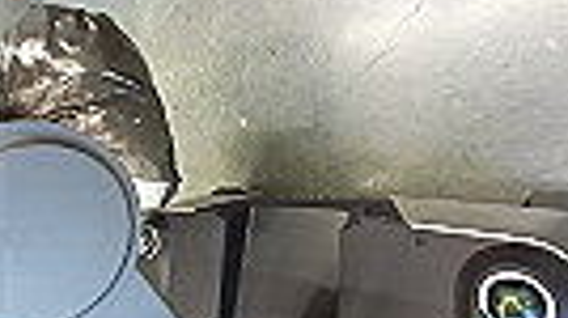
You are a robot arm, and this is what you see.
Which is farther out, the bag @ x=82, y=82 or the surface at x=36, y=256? bag @ x=82, y=82
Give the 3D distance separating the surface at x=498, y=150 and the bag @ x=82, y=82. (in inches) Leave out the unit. 23.0
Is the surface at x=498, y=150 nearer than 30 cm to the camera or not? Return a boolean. false
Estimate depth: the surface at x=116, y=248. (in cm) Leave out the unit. 26.3
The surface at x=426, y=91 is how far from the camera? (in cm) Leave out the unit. 64.4
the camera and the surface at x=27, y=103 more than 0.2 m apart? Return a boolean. true
